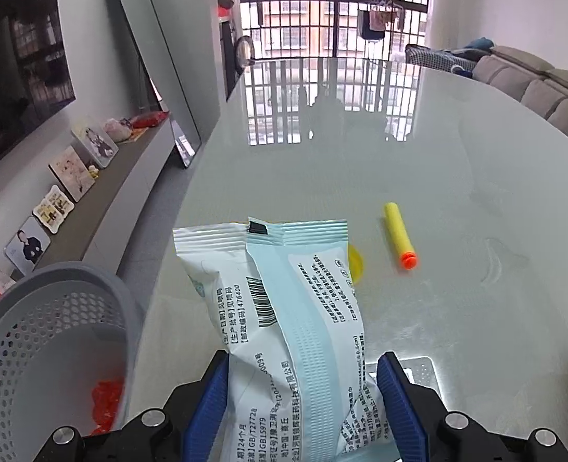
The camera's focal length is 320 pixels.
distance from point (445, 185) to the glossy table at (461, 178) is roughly 3.7 cm
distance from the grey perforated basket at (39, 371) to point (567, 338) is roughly 56.9 cm
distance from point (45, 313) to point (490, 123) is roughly 80.2 cm
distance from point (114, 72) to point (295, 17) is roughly 261.9 cm
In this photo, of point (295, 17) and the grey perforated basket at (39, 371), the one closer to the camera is the grey perforated basket at (39, 371).
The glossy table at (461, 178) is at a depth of 34.1 cm.
